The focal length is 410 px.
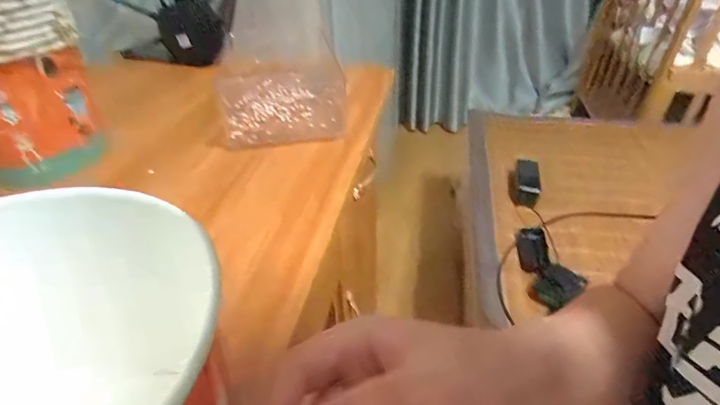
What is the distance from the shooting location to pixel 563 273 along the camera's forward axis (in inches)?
30.15

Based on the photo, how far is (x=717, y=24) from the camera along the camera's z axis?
3.731ft

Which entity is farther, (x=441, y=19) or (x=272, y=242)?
(x=441, y=19)

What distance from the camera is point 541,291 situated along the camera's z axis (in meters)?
0.750

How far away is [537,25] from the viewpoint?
5.930 ft

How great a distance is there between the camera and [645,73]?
125.6 centimetres

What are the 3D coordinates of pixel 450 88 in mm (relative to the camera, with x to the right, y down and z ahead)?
(453, -573, 2076)

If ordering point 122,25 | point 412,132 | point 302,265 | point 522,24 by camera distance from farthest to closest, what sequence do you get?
point 412,132, point 522,24, point 122,25, point 302,265

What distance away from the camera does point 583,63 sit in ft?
6.248

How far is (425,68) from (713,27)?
102.7cm

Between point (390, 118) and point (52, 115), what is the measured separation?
1.623m

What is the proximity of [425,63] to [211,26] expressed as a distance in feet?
4.335

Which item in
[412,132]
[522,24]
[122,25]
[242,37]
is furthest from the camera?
[412,132]

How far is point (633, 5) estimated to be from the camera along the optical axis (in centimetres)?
144.9

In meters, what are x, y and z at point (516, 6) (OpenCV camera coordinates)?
(0.654, -0.820, 1.732)

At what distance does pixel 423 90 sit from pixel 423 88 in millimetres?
14

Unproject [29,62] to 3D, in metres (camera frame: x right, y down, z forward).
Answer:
(-0.308, -0.131, 0.386)

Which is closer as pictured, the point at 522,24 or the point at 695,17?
the point at 695,17

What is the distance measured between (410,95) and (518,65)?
0.518 meters

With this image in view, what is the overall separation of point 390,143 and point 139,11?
4.469ft

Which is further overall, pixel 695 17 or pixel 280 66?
pixel 695 17

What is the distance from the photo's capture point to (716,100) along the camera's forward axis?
3.895 ft

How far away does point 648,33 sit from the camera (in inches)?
50.60
